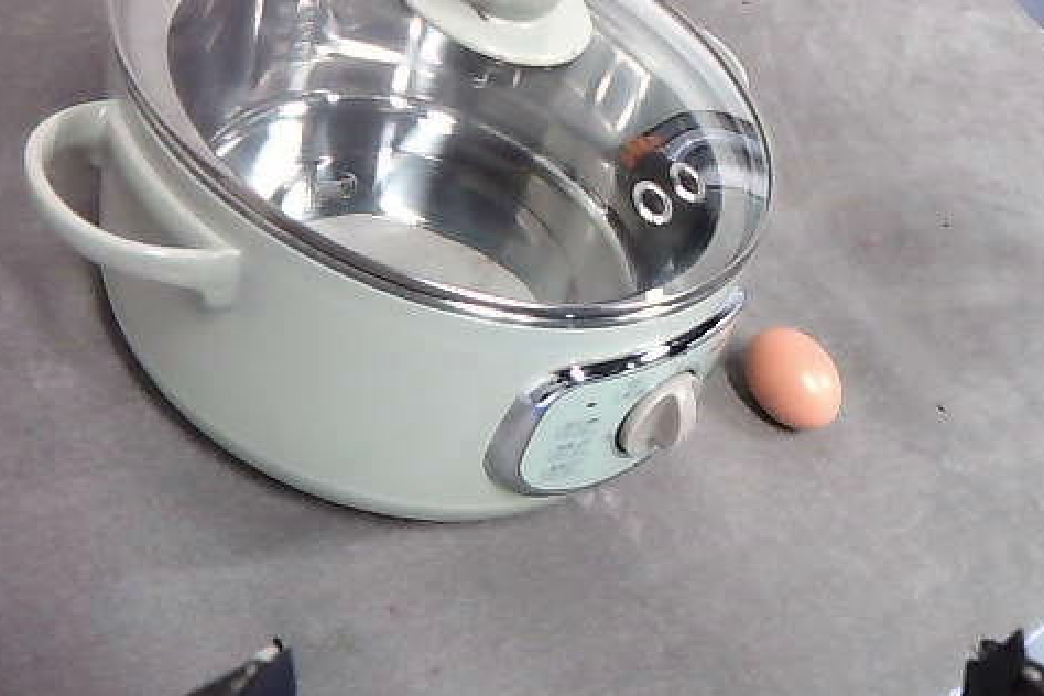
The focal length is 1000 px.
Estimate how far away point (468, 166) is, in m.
0.471
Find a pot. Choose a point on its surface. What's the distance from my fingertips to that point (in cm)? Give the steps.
Where the fingertips would meet: at (634, 678), depth: about 13.3 cm
Pot: at (355, 322), depth: about 29.7 cm
Ahead = object depth - fingertip depth = 29.7 - 13.3 = 16.4 cm
Right of the fingertips: about -8.3 cm
Down from the fingertips: about -7.3 cm
Straight-line distance = sqrt(ahead^2 + right^2 + down^2) = sqrt(16.4^2 + (-8.3)^2 + (-7.3)^2) = 19.8 cm
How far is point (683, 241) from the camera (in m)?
0.380
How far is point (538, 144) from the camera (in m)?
0.468
